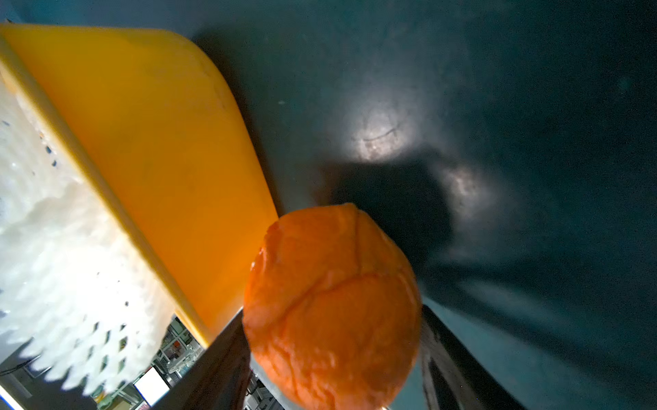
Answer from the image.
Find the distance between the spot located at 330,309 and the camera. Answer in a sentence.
From the viewpoint of this photo, the spot located at 330,309 is 7.1 centimetres away.
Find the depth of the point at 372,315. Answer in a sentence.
In camera coordinates, the point at 372,315 has a depth of 7.1 centimetres.
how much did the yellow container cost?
can't tell from the photo
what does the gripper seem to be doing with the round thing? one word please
grasping
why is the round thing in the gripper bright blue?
it's not blue, the round thing in the gripper is orange.
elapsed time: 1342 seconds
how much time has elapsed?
1342 seconds have elapsed.
